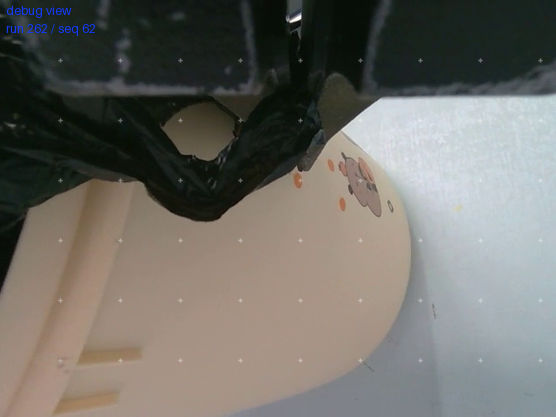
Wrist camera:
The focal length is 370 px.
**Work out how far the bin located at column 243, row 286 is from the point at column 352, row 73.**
~10.3 cm

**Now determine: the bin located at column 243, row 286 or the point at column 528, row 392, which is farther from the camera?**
the point at column 528, row 392

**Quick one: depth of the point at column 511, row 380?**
~21.5 cm

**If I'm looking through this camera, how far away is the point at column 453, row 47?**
~3.0 cm

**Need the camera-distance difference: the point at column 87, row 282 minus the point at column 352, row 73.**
~5.5 cm

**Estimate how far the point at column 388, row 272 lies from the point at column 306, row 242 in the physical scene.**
~8.8 cm

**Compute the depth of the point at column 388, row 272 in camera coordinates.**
~22.0 cm

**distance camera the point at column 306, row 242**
~15.5 cm

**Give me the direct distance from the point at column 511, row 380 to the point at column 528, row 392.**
~1.0 cm

